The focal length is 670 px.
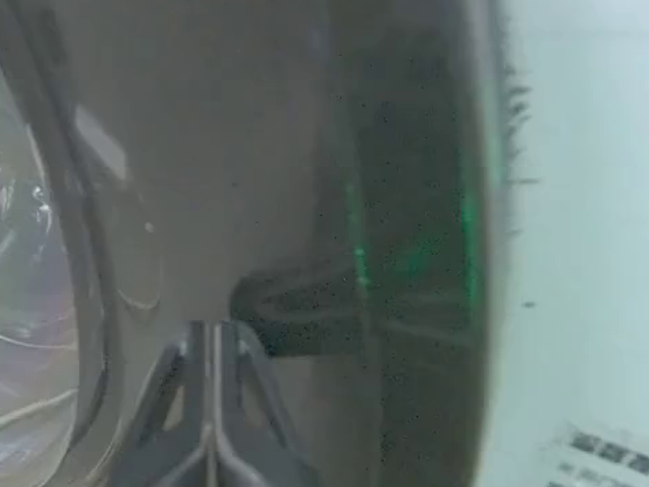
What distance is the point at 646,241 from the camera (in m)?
0.121

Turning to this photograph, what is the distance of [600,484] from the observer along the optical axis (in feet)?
0.475

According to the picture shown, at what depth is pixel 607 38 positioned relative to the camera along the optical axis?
0.362ft

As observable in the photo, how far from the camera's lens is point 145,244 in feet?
0.416

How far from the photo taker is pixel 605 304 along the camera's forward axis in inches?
5.03

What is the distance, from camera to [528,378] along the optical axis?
0.459ft

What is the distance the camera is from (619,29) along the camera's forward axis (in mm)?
109

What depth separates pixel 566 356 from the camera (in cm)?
13.5

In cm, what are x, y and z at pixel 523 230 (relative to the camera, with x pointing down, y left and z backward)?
(-0.2, -3.4, -12.7)

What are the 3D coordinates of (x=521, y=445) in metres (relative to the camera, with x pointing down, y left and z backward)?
(0.043, -0.041, -0.147)

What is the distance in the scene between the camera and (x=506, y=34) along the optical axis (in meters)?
0.114

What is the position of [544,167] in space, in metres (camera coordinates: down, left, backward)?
(-0.012, -0.036, -0.121)
